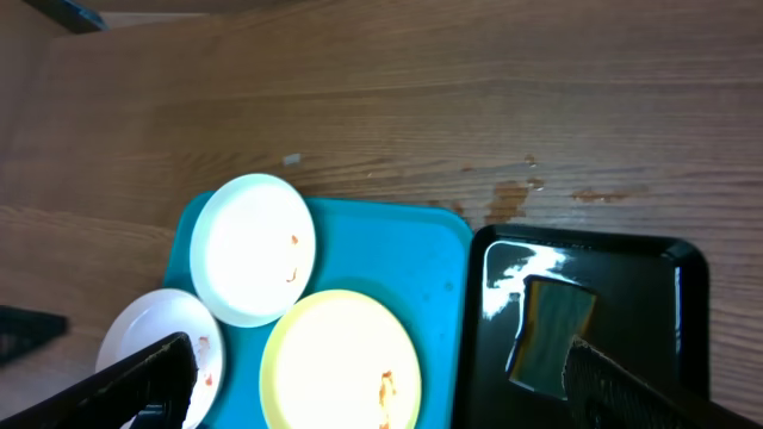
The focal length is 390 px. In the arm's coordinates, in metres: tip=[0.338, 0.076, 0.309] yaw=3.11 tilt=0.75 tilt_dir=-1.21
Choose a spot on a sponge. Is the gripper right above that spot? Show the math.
Sponge: pixel (547, 334)
Where the gripper would land: (483, 323)
Error right in the image: about 0.055 m
Error up in the image: about -0.008 m
Image right, in the arm's axes = (cos(yaw), sin(yaw)) = (cos(3.11), sin(3.11)) = (-1.000, 0.032)
Image up, in the arm's axes = (-sin(yaw), cos(yaw)) = (-0.032, -1.000)
Move = error right * image right + error up * image up = 0.055 * (-1.000, 0.032) + (-0.008) * (-0.032, -1.000) = (-0.055, 0.010) m
New position = tip + move = (0.338, 0.076) + (-0.055, 0.010) = (0.283, 0.086) m
Length of the move = sqrt((-0.055)^2 + 0.010^2) = 0.056 m
Lined up (within 0.02 m)? 0.056 >= 0.02, so no
